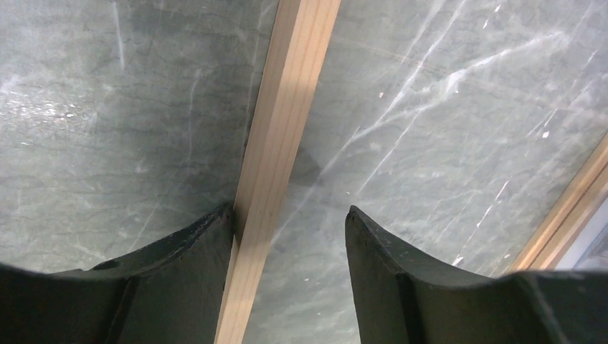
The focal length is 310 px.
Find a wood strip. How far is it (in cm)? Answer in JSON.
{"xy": [305, 21], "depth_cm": 10.9}
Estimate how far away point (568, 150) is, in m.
0.257
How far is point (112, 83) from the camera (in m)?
0.108
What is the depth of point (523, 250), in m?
0.321
